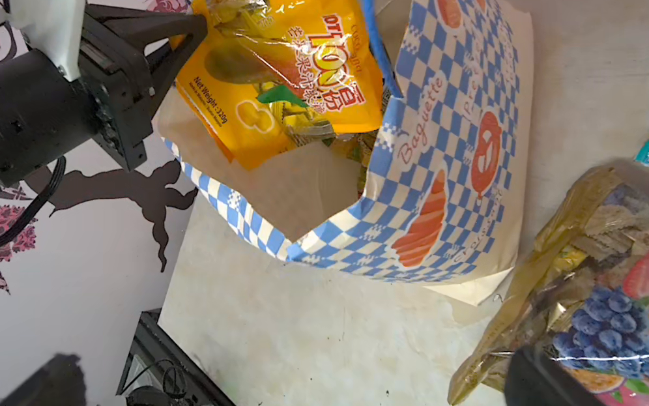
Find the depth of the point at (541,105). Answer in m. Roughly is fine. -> 0.42m
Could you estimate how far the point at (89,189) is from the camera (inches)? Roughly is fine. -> 29in
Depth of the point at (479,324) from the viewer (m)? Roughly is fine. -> 0.43m
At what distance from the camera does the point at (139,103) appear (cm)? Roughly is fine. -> 24cm
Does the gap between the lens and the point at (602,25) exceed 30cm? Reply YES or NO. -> YES
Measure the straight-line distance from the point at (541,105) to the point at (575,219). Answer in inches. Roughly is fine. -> 5in
